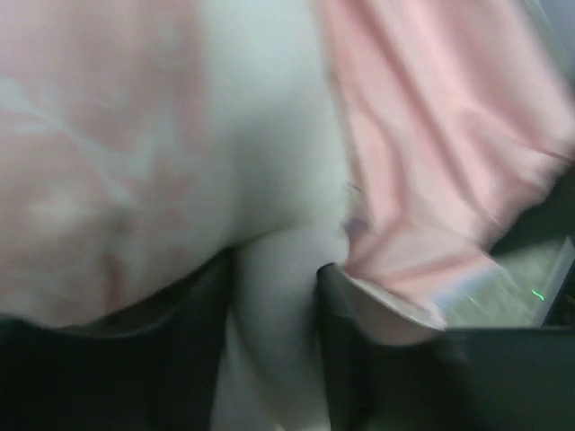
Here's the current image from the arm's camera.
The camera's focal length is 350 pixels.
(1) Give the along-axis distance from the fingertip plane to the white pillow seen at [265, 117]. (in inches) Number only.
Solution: 0.9
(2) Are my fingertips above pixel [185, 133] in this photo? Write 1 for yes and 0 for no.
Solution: 0
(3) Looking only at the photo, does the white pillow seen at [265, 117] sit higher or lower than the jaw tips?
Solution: higher
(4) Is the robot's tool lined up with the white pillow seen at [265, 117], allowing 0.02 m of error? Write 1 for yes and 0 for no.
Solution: 0
